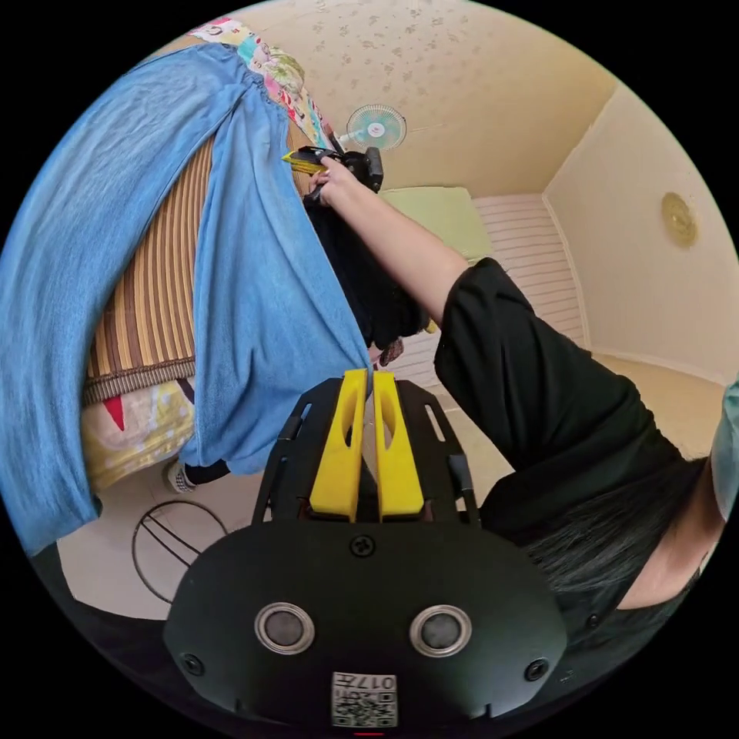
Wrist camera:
Work out how far the spot at pixel (324, 530) is from the camera's viewpoint.
[1] 1.9 in [2] 4.0 in [3] 8.4 in
-> 1
So how far away from us is the spot at pixel (342, 560) in this picture?
[1] 0.8 in [2] 1.1 in [3] 1.7 in
-> 3
